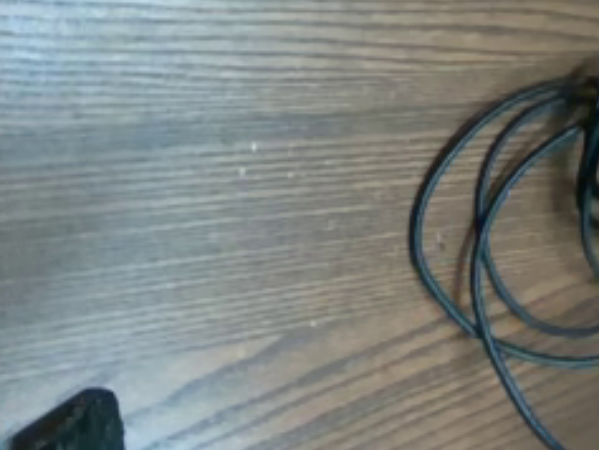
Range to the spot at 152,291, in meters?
approx. 0.324 m
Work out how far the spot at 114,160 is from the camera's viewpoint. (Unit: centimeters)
approx. 30.8 cm
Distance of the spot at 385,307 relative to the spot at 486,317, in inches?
approx. 2.2 in
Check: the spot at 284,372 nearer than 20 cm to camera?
no
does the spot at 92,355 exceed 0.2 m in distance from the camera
yes
